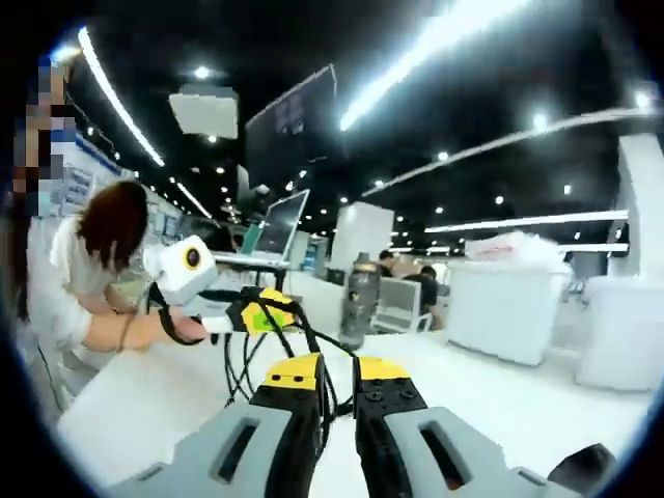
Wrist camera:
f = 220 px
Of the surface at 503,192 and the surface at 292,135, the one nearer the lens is the surface at 292,135.
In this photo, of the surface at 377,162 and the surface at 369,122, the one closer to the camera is the surface at 369,122.
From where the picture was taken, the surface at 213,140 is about 9.8 feet away.
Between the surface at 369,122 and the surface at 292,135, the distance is 8.1 feet.
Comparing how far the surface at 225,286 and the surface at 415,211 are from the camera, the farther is the surface at 415,211.
